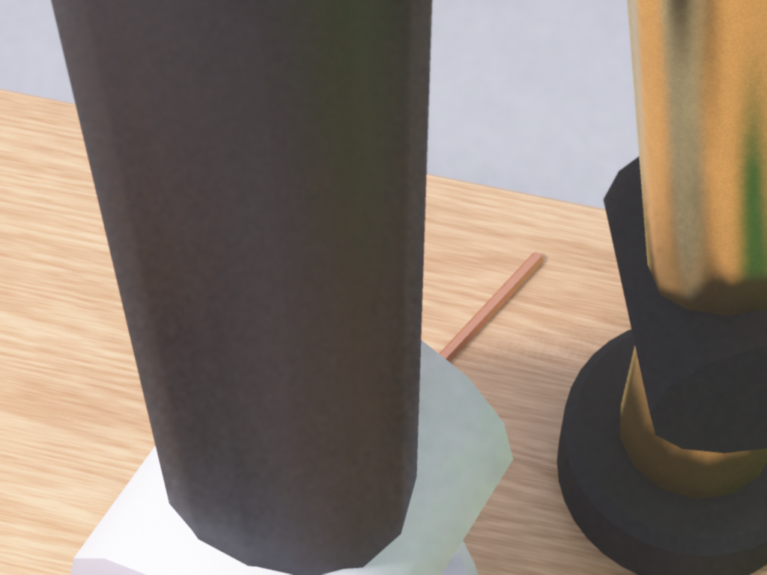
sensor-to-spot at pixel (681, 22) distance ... 0.426 meters
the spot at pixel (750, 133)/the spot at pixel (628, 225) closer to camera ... the spot at pixel (750, 133)
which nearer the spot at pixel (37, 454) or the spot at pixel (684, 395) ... the spot at pixel (684, 395)
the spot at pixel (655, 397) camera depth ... 0.550 meters
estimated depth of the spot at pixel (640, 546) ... 0.641 meters
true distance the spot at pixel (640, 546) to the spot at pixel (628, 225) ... 0.127 meters
